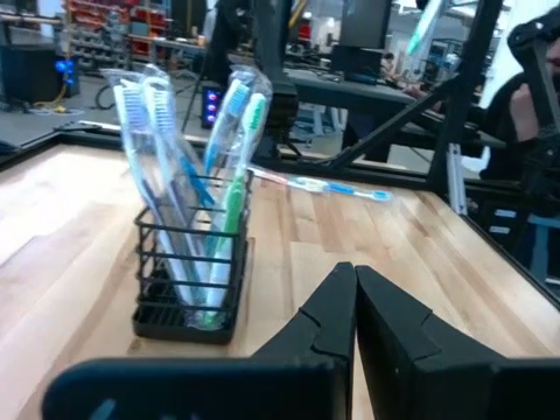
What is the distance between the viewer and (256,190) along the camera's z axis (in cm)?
64.2

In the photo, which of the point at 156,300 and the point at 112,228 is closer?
the point at 156,300

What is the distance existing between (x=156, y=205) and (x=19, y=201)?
301 mm

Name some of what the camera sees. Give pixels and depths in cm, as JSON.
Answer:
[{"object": "loose blue-and-white toothbrush", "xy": [328, 186], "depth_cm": 71.1}]

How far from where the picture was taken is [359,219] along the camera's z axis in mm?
593

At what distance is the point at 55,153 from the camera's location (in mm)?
658

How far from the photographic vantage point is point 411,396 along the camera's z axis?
5.8 cm

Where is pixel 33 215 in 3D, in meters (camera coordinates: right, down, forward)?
(-0.288, 0.006, 0.473)

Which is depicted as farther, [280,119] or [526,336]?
[280,119]

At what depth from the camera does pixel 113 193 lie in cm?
55.7

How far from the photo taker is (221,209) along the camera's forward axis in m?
0.320

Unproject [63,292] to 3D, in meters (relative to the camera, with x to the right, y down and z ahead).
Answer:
(-0.194, 0.074, 0.359)

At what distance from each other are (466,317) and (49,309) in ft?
1.329

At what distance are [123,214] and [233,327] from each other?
255 millimetres

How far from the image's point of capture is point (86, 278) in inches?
15.05

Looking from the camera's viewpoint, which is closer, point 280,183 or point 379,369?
point 379,369

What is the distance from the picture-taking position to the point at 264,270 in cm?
43.4

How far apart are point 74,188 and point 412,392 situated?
58.5 centimetres
